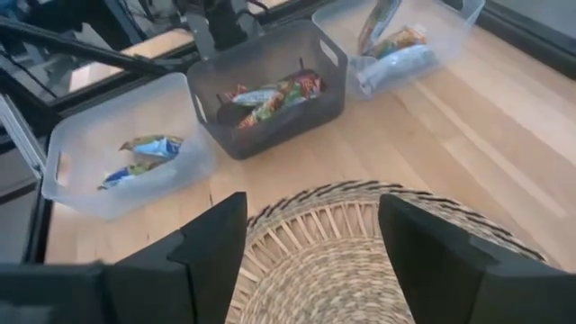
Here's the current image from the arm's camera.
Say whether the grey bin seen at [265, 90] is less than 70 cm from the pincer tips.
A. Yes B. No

A

